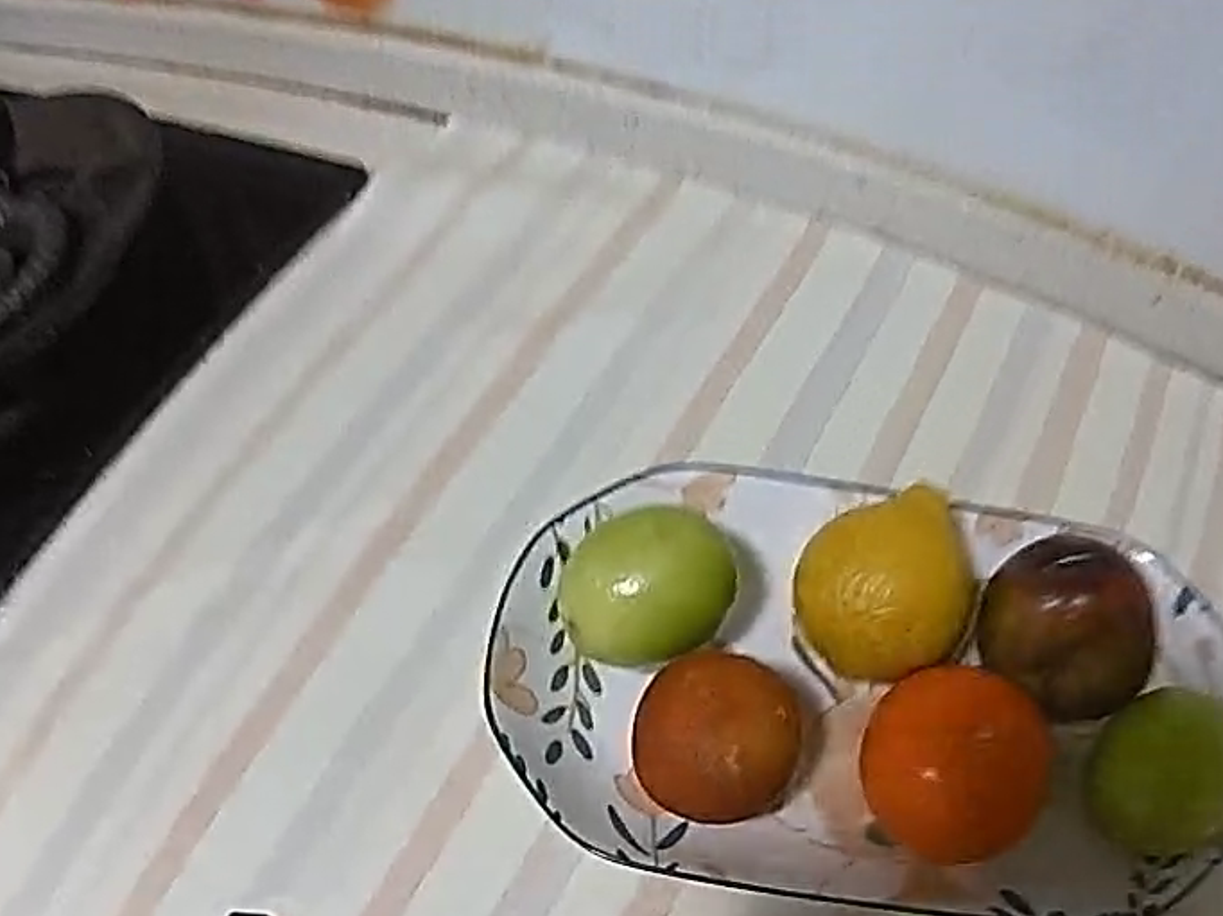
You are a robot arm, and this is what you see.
In order to be centred horizontally, the orange near (953, 759) would have to be shifted to the left.
For the leaf-patterned plate near (563, 708) to get to the orange near (953, 759), it must be dragged across the image to the right.
Along the image's vertical axis, the yellow lemon near (883, 588) is displaced from the orange near (953, 759) in this direction: up.
For the leaf-patterned plate near (563, 708) to get to the yellow lemon near (883, 588), it must be dragged across the image to the right.
